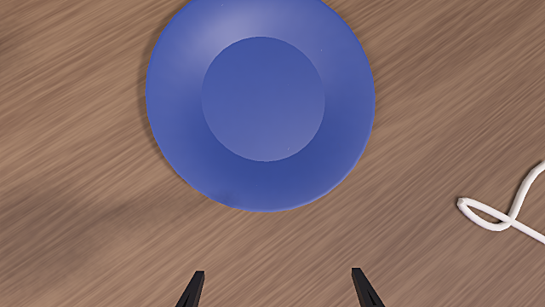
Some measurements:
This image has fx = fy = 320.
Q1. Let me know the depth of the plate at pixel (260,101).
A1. 267 millimeters from the camera.

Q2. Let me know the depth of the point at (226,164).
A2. 255 millimeters from the camera.

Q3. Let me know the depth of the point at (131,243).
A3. 247 millimeters from the camera.

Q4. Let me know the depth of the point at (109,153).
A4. 246 millimeters from the camera.

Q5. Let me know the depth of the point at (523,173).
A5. 321 millimeters from the camera.

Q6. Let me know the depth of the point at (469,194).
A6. 308 millimeters from the camera.

